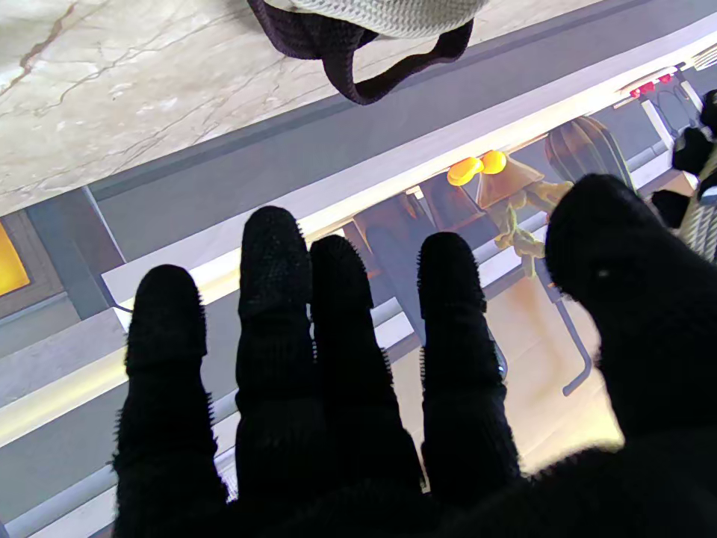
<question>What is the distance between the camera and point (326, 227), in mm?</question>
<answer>452 millimeters</answer>
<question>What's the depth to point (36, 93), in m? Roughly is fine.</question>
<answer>0.23 meters</answer>
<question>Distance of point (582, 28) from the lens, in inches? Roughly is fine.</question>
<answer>25 inches</answer>
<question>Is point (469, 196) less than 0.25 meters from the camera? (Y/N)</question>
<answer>N</answer>
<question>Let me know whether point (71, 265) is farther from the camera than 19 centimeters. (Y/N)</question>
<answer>Y</answer>
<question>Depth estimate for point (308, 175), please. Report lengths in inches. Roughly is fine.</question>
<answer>18 inches</answer>
